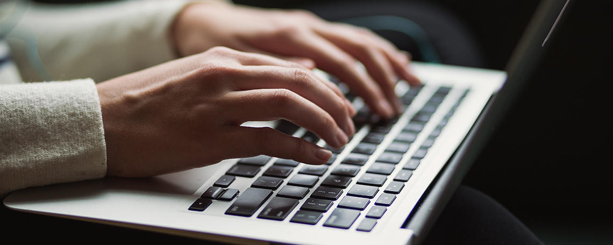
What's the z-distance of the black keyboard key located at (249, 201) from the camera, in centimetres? About 53.4 centimetres.
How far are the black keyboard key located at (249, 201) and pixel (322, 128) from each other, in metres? I get 0.077 metres.
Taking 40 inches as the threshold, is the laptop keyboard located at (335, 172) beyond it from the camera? No
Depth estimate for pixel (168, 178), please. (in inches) Roughly 22.9 inches from the viewpoint.
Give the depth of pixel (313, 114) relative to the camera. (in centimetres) Around 56.2 centimetres.
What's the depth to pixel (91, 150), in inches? The depth is 21.8 inches.
